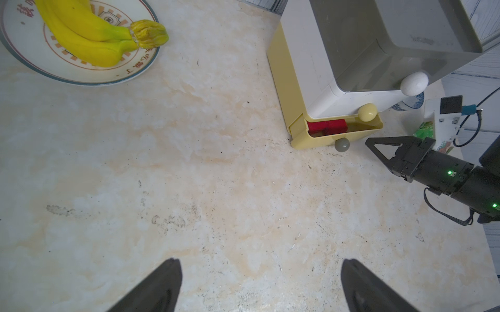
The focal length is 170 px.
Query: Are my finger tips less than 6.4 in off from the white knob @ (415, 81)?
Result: no
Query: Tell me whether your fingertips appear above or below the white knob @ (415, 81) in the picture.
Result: below
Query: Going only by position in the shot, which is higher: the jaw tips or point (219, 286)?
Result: the jaw tips
